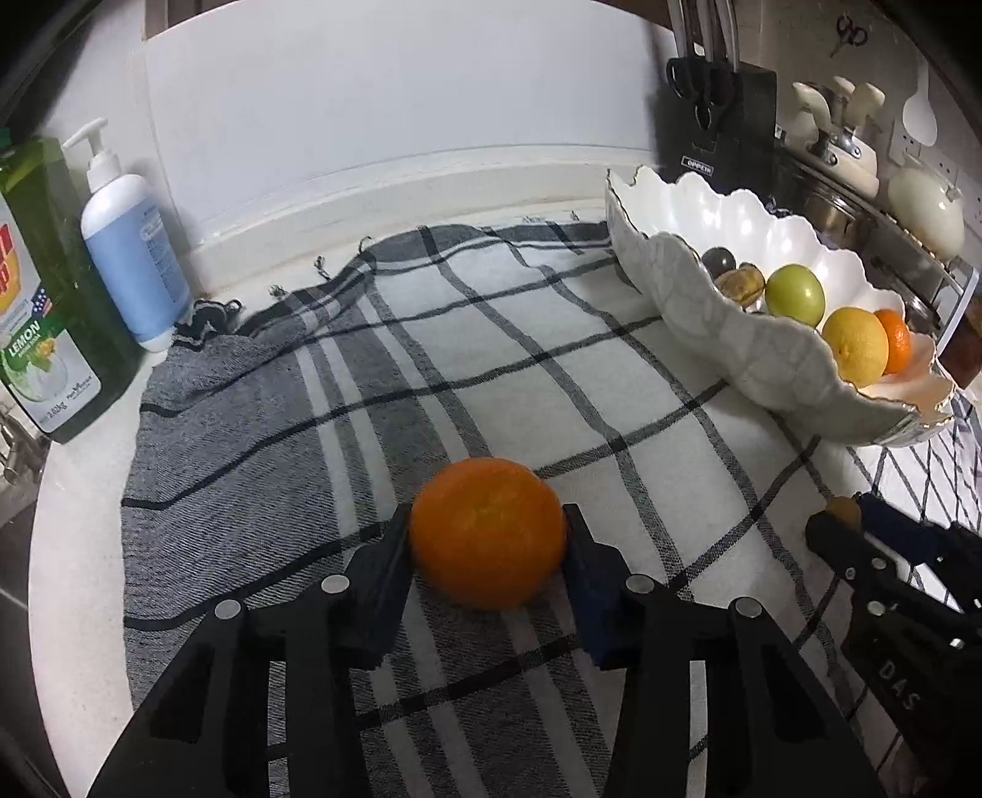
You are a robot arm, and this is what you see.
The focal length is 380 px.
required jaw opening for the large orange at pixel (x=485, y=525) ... 4.1cm
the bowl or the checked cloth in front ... The checked cloth
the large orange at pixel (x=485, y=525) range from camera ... 8.9cm
